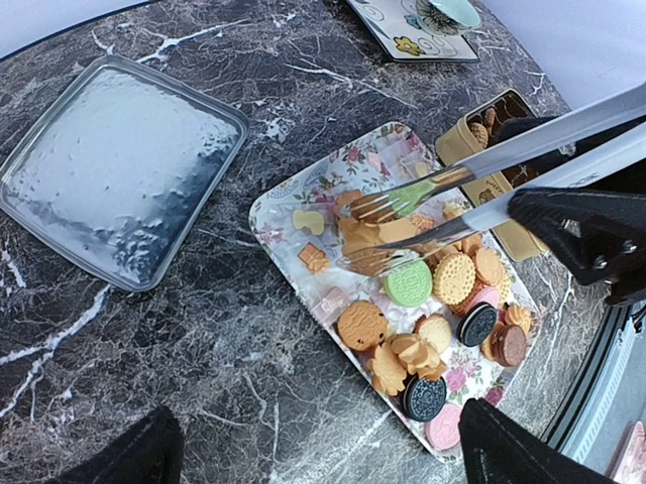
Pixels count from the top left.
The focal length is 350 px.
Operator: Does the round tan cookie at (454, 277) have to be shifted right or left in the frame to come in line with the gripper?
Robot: left
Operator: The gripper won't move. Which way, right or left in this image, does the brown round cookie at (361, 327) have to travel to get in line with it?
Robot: left
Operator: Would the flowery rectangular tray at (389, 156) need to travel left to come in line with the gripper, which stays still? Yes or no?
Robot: yes
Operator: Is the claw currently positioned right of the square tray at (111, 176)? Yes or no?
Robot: yes
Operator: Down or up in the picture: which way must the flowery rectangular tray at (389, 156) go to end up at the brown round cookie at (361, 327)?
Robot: down
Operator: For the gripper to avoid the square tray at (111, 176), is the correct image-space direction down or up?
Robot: down
